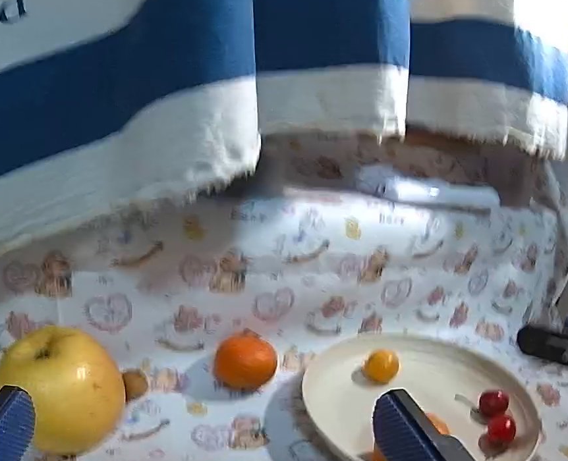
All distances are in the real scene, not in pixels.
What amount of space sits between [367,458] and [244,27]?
26.8 cm

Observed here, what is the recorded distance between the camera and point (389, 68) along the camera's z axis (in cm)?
25.6

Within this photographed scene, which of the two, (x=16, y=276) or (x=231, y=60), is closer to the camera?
(x=231, y=60)

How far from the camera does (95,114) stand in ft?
0.680

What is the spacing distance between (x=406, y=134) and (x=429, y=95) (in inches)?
5.28

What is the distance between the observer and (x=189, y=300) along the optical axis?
29.7 cm

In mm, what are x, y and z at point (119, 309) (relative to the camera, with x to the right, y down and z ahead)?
(-121, 58, 277)

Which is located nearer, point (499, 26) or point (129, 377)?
point (129, 377)

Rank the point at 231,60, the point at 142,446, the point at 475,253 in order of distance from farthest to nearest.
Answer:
the point at 475,253
the point at 142,446
the point at 231,60

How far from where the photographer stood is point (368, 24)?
9.67 inches

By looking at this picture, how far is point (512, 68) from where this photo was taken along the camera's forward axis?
1.037 feet

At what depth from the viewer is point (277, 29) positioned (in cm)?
25.3

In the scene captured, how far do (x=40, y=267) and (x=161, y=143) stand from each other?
142 mm

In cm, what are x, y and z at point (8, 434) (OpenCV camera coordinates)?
(-6.7, 5.1, 7.4)

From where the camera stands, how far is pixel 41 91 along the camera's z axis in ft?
0.635

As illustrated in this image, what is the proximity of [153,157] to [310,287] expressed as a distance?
188 millimetres

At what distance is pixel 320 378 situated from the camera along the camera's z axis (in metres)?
0.306

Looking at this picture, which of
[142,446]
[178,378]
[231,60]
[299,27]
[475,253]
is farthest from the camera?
[475,253]

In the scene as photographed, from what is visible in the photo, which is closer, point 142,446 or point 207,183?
point 207,183

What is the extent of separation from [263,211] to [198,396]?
0.153 meters

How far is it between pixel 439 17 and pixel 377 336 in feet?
1.058

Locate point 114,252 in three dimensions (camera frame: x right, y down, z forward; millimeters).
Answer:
(-118, 14, 265)

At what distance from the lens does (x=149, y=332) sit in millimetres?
292
